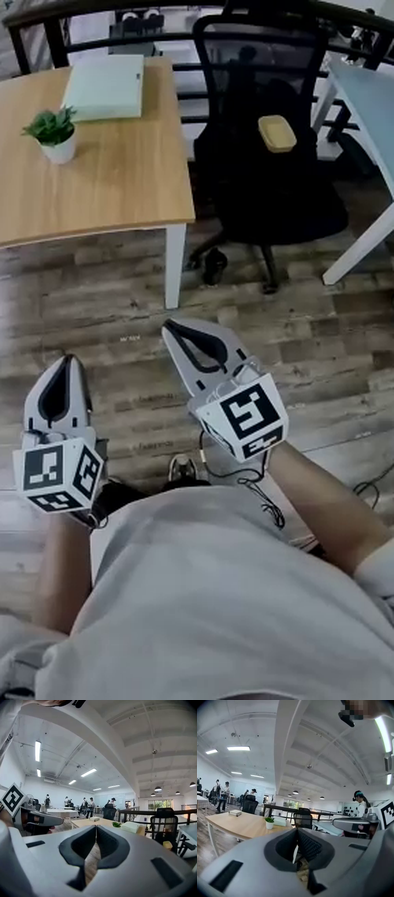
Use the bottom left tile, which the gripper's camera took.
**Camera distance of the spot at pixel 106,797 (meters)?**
approximately 6.532 meters

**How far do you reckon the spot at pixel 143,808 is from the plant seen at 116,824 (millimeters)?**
approximately 7424 millimeters

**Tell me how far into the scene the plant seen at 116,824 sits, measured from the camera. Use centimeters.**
approximately 69.6 centimeters

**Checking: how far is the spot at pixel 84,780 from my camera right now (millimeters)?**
approximately 5935 millimeters

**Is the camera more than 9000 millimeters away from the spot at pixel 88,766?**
no

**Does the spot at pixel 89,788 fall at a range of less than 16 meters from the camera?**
yes

